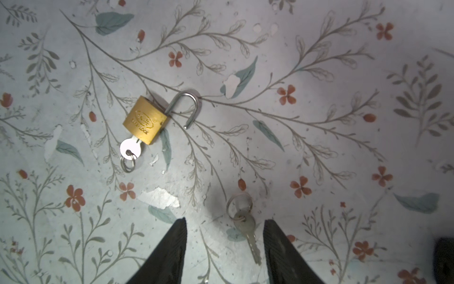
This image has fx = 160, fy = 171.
**Would shoving the small brass padlock at 145,119 leftward bring it closer to the middle of the picture?**
No.

**Knock the key at 245,225 into the small brass padlock at 145,119: which way does the small brass padlock at 145,119 go on camera, right or left?**
Left.

